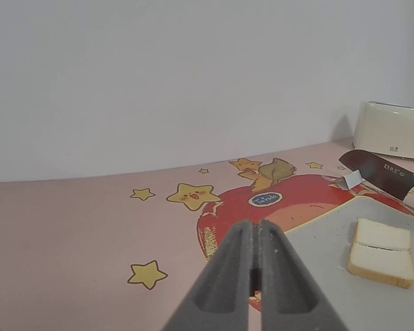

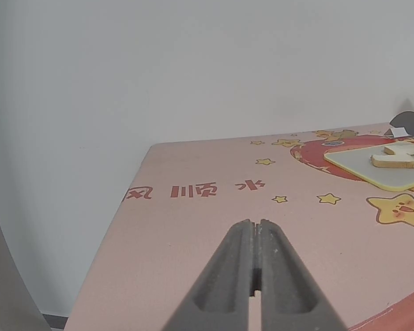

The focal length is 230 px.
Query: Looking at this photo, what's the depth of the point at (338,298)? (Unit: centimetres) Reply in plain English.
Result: About 14.2 cm.
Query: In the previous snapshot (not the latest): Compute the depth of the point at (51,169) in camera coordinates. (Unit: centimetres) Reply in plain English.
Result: Around 38.2 cm.
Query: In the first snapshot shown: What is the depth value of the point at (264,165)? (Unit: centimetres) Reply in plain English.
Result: I'd say 52.2 cm.
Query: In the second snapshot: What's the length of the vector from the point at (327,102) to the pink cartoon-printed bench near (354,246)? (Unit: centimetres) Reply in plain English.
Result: Around 62.6 cm.
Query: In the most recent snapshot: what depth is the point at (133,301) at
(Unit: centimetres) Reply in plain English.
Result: Around 16.6 cm.
